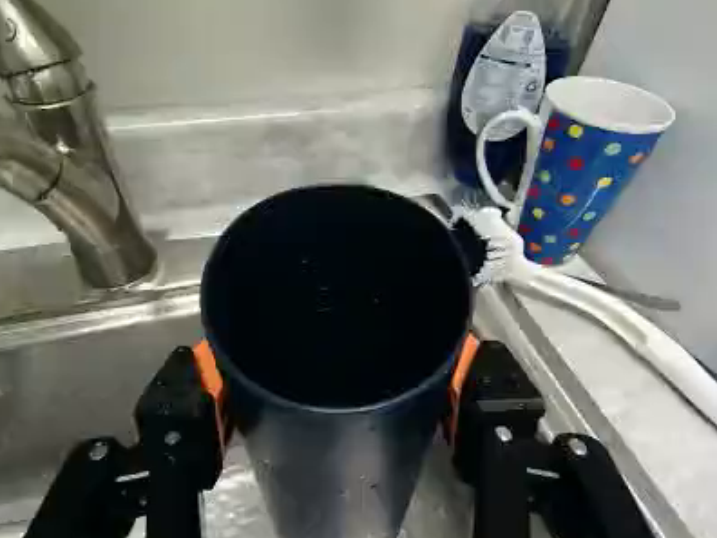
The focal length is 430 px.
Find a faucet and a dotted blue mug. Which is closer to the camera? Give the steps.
Faucet: pixel (33, 55), depth ~ 22.7 cm
Dotted blue mug: pixel (596, 129), depth ~ 29.4 cm
Depths: 22.7 < 29.4
Closer to the camera: faucet
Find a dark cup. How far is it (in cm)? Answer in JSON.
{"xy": [335, 292], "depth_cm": 16.4}
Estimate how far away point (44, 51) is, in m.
0.229
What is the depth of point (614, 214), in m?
0.372
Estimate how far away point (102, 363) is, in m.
0.334
